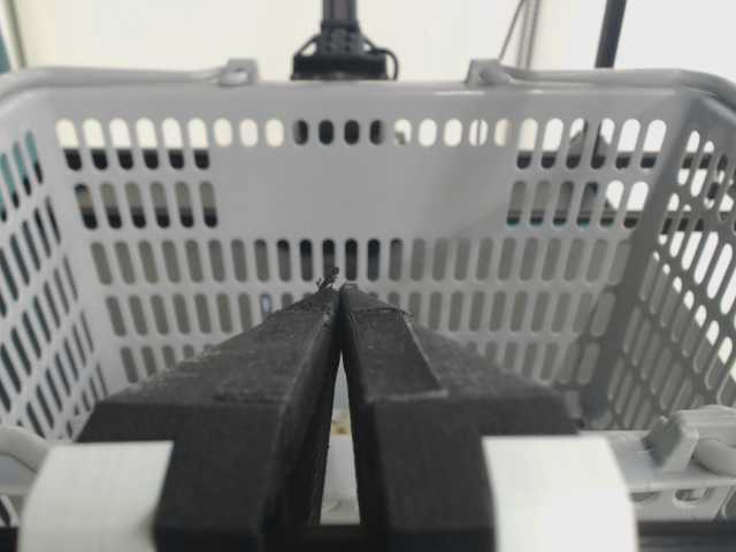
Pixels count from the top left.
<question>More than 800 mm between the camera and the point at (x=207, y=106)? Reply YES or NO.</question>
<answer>NO</answer>
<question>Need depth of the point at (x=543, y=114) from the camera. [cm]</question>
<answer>about 38.9 cm</answer>
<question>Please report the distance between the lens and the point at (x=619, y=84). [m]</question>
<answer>about 0.385 m</answer>
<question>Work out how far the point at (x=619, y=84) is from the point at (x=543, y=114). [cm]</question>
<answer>about 4.2 cm</answer>
